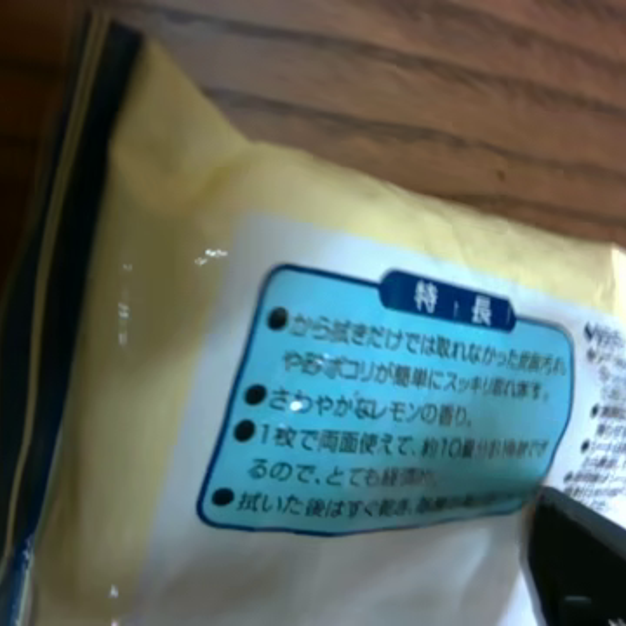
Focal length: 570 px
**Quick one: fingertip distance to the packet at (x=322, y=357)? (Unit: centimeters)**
Something like 3.9 cm.

